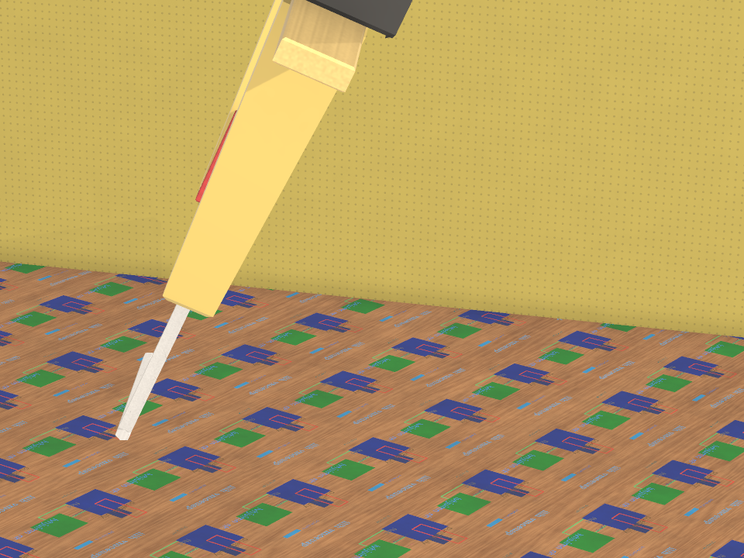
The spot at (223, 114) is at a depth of three hundred ninety-nine centimetres.
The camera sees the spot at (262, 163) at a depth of fifty-two centimetres.
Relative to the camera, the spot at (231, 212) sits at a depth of fifty-three centimetres.
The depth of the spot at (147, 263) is four hundred eleven centimetres.
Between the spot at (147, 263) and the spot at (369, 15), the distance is three hundred sixty-four centimetres.
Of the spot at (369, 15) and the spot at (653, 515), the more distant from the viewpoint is the spot at (653, 515).
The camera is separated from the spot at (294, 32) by forty-eight centimetres.
